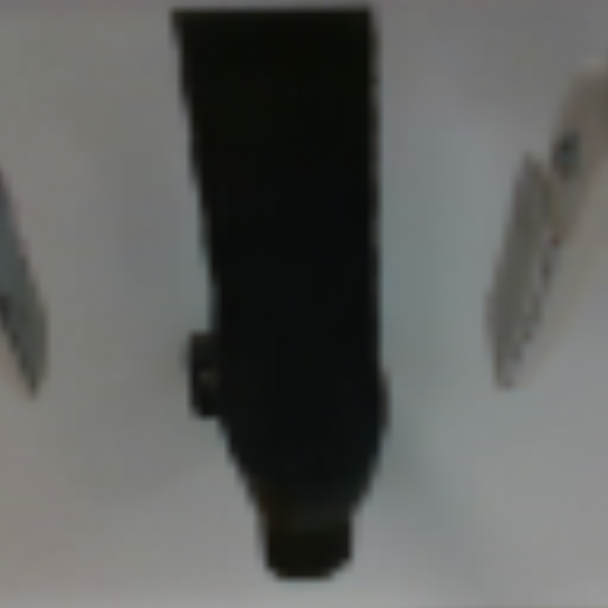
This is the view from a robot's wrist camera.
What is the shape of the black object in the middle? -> It is long, with a wide body that tapers to a short, narrow stub at the bottom.
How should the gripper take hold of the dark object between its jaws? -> Close gently on its two long sides
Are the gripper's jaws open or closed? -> Open
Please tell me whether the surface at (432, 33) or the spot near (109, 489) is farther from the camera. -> From the camera's viewpoint, the farther of the surface at (432, 33) and the spot near (109, 489) is the spot near (109, 489).
